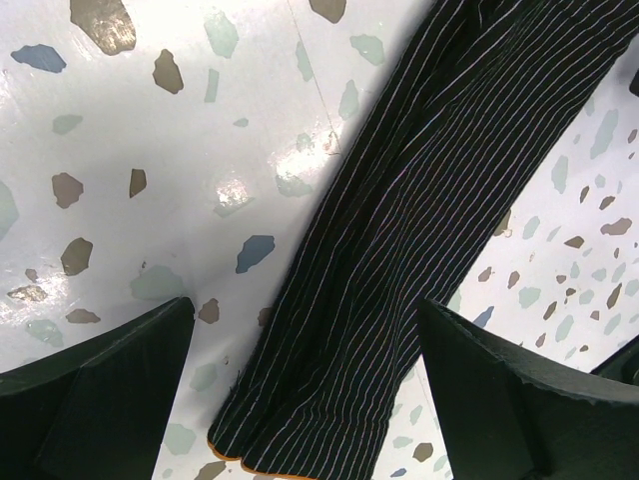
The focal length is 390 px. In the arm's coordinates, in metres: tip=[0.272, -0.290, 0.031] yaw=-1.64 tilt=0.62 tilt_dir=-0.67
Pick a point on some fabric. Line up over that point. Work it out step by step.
Fabric: at (491, 79)
Where the gripper would land: (290, 289)
Offset right in the picture ≈ 0.091 m
Offset up in the picture ≈ 0.085 m
Picture right, in the arm's axes = (cos(yaw), sin(yaw)) = (cos(-1.64), sin(-1.64)) = (-0.069, -0.998)
Picture up, in the arm's axes = (-sin(yaw), cos(yaw)) = (0.998, -0.069)
Move = offset right * picture right + offset up * picture up = 0.091 * (-0.069, -0.998) + 0.085 * (0.998, -0.069) = (0.079, -0.097) m
Target = tip + move = (0.272, -0.290) + (0.079, -0.097) = (0.351, -0.387) m
Distance to move = sqrt(0.079^2 + (-0.097)^2) = 0.125 m
Already lined up (within 0.02 m)? 0.125 >= 0.02, so no
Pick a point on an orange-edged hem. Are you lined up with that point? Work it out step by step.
Orange-edged hem: at (227, 459)
Where the gripper would land: (290, 289)
Offset right in the picture ≈ -0.033 m
Offset up in the picture ≈ -0.076 m
Picture right, in the arm's axes = (cos(yaw), sin(yaw)) = (cos(-1.64), sin(-1.64)) = (-0.069, -0.998)
Picture up, in the arm's axes = (-sin(yaw), cos(yaw)) = (0.998, -0.069)
Move = offset right * picture right + offset up * picture up = -0.033 * (-0.069, -0.998) + (-0.076) * (0.998, -0.069) = (-0.074, 0.038) m
Target = tip + move = (0.272, -0.290) + (-0.074, 0.038) = (0.198, -0.252) m
Distance to move = sqrt((-0.074)^2 + 0.038^2) = 0.083 m
Lined up (within 0.02 m)? 0.083 >= 0.02, so no
